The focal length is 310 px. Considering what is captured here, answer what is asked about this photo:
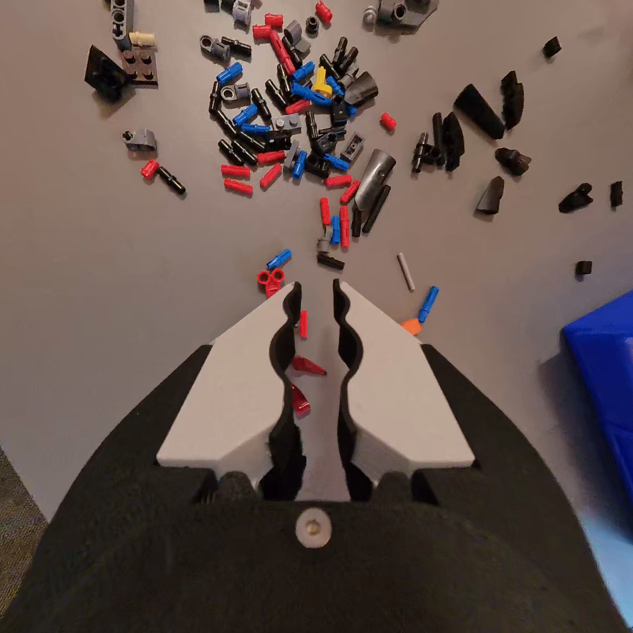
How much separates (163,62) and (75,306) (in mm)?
140

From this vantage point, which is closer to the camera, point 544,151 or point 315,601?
point 315,601

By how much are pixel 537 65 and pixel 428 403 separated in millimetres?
255

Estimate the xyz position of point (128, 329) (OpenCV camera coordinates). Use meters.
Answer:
(-0.102, 0.007, 0.169)

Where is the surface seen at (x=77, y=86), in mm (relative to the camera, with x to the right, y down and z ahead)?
(-124, -121, 161)

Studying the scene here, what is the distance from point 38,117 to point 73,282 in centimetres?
8.6

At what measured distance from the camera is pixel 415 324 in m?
0.189

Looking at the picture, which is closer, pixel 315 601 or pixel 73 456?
pixel 315 601

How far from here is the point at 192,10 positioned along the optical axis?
169mm

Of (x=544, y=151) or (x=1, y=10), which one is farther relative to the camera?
(x=544, y=151)

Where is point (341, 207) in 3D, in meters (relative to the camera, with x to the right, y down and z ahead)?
(0.015, -0.066, 0.185)

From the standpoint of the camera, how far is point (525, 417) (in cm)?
20.9

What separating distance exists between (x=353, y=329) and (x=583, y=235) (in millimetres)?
214

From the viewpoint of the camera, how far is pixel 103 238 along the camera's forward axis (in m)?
0.166

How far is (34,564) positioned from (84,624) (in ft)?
0.055

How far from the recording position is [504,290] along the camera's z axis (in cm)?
20.4

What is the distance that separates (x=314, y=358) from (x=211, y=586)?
0.144 metres

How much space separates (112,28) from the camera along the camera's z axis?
0.156 meters

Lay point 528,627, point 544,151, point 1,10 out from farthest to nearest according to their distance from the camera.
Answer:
point 544,151, point 1,10, point 528,627

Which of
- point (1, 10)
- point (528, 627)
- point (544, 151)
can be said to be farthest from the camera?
point (544, 151)

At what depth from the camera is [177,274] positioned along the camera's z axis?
0.172 metres

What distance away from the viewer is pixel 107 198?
0.165m

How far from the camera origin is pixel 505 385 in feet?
0.678
